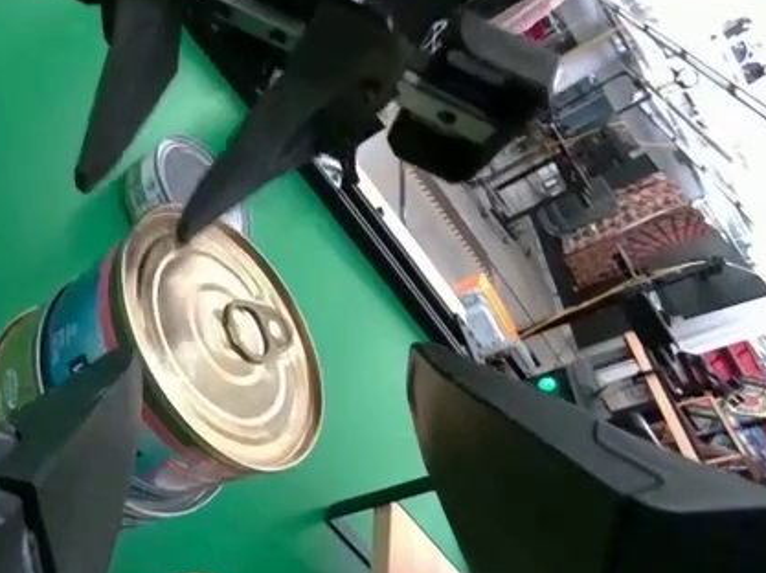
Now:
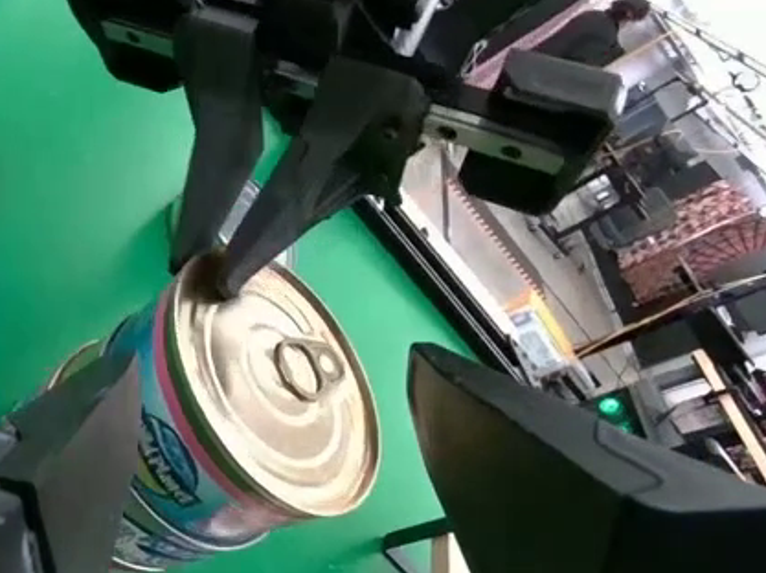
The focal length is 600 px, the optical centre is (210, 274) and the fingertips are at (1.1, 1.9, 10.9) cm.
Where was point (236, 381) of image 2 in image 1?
[183, 340]
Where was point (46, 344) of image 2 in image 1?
out of view
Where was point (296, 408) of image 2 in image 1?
[242, 369]
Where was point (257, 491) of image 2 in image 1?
[203, 447]
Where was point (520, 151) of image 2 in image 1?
[455, 117]
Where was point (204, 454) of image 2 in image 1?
[150, 412]
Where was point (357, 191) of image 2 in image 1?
[315, 152]
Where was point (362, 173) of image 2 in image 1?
[321, 133]
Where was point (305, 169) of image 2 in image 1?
[278, 122]
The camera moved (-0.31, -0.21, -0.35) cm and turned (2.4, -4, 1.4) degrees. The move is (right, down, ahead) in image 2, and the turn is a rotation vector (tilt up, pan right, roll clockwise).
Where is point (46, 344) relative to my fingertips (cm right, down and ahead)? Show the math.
In image 1: out of view, so can't triangulate
Depth by eye: about 26.9 cm
Right of the camera = (x - centre x) * depth / focal length = (46 - 210) * 26.9 / 600 = -7.4 cm
Down from the camera = (y - centre y) * depth / focal length = (344 - 274) * 26.9 / 600 = 3.1 cm
Offset = (right, down, depth) - fingertips = (-7.4, 3.1, 26.9) - (1.1, 1.9, 10.9) = (-8.5, 1.2, 16.0) cm
If I closed now, would that point be between the fingertips? no
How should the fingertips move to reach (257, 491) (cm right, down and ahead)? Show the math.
In image 1: (203, 447)
Lens distortion: small, but the point shifts too little to triangulate reliably
Depth by eye: about 14.2 cm
Right of the camera = (x - centre x) * depth / focal length = (257 - 210) * 14.2 / 600 = 1.1 cm
Down from the camera = (y - centre y) * depth / focal length = (491 - 274) * 14.2 / 600 = 5.1 cm
Offset = (right, down, depth) - fingertips = (1.1, 5.1, 14.2) - (1.1, 1.9, 10.9) = (0.0, 3.2, 3.3) cm
If I closed now, would that point be between the fingertips? no
